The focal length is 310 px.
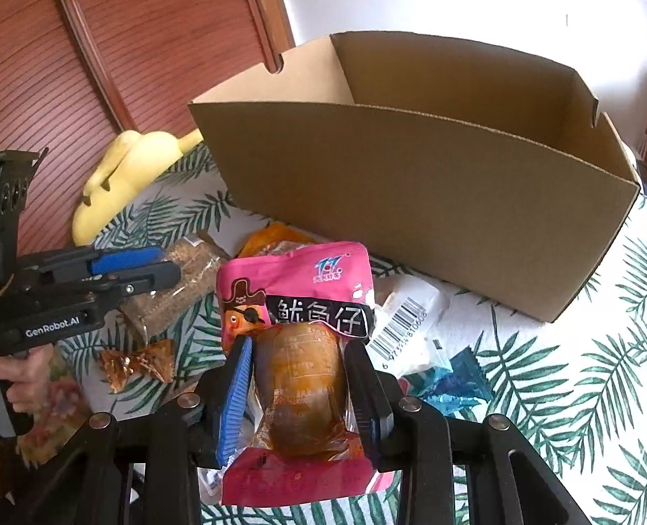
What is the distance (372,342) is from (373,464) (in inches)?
3.87

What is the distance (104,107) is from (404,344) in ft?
3.11

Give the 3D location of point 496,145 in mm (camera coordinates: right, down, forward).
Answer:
(76, -50, 110)

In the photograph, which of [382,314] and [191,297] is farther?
[191,297]

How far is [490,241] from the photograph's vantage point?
0.15 m

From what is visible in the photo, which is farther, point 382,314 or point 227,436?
point 382,314

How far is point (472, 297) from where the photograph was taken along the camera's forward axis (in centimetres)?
19.6

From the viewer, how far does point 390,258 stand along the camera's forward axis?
8.80 inches

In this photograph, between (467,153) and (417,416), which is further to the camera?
(467,153)

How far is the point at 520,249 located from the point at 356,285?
3.83 inches

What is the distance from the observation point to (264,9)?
0.90m

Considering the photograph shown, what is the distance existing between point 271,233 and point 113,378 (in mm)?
177

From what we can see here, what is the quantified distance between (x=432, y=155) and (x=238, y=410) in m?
0.14

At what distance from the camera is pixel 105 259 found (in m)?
0.18

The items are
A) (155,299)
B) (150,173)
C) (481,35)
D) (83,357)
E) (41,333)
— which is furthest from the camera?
(481,35)

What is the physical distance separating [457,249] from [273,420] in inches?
5.61

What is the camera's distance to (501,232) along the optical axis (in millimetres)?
144

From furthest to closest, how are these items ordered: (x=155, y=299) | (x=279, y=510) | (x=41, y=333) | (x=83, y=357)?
(x=83, y=357) → (x=155, y=299) → (x=279, y=510) → (x=41, y=333)

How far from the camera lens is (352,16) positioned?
1.51m

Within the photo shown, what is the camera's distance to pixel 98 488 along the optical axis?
0.124 ft

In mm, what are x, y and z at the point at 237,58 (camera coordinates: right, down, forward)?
(-309, -777, 928)

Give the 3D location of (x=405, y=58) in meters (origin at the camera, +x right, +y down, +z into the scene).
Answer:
(0.102, -0.240, 0.292)

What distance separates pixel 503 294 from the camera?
0.18 m
